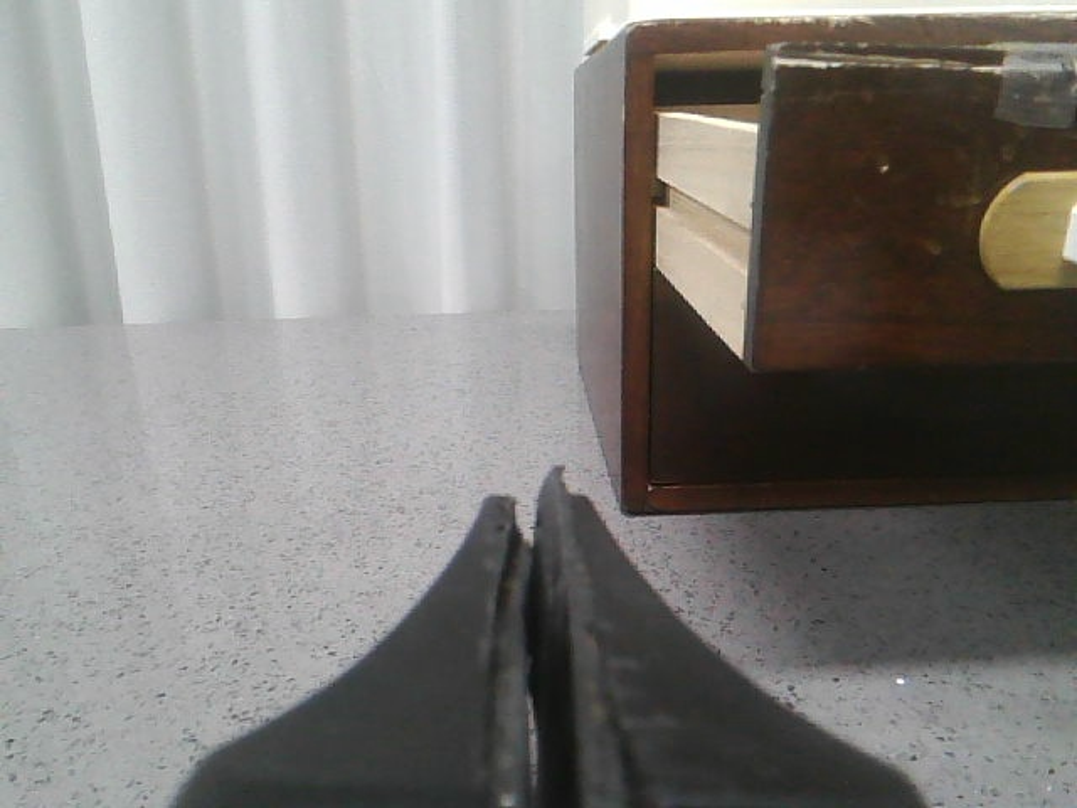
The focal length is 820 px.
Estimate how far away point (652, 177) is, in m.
0.333
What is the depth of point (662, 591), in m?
0.317
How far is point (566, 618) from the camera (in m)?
0.088
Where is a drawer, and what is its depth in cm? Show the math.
Position in the image: (869, 217)
Opposite edges: (865, 46), (865, 366)
Size in pixels = 366 - 46 = 320 px
Actual size: about 7.7 cm
Distance from the camera = focal length * actual size / size in pixels = 820 * 7.7 / 320 = 19.7 cm
